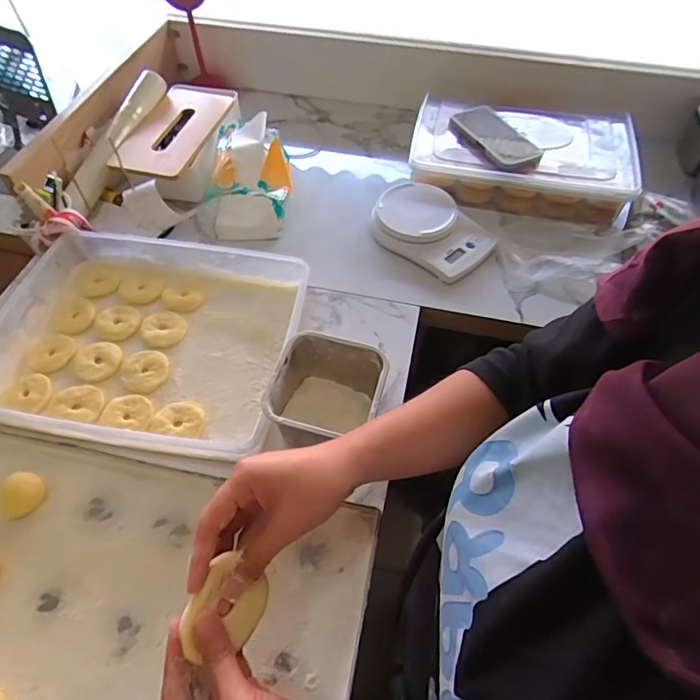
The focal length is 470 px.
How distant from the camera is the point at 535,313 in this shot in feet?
2.167

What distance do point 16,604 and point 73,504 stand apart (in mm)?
100

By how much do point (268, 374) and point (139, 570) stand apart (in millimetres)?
257

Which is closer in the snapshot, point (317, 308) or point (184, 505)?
point (184, 505)

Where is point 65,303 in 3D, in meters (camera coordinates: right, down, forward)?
(-0.397, -0.064, 0.658)

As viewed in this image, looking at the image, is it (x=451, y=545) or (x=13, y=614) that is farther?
(x=13, y=614)

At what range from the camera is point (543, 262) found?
687 mm

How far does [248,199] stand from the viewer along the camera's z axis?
0.699 meters

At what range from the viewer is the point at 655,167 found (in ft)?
2.729

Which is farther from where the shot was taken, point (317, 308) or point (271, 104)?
point (271, 104)

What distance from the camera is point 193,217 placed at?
0.774 m

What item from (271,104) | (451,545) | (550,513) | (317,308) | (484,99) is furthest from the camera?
(271,104)

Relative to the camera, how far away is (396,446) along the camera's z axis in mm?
359

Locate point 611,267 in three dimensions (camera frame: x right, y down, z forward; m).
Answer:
(0.363, -0.114, 0.657)

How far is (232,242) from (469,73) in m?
0.519

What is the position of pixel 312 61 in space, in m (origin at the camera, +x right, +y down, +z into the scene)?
(-0.076, -0.583, 0.954)

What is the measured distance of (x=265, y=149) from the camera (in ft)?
2.315

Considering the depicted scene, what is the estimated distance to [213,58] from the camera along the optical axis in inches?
37.90

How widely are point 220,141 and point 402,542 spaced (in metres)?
0.994

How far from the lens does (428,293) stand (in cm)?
68.8

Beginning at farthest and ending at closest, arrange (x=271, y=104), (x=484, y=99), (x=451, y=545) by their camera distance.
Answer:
(x=271, y=104) → (x=484, y=99) → (x=451, y=545)

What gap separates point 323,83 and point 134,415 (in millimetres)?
805

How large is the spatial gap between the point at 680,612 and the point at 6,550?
1.931 ft
